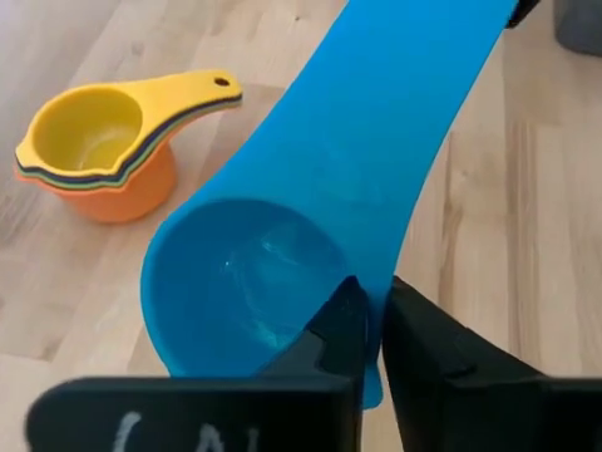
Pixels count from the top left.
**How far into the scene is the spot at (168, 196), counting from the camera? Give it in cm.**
Approx. 31.3 cm.

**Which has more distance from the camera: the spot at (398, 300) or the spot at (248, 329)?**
The spot at (248, 329).

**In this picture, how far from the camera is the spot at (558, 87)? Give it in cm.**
Approx. 35.4 cm.

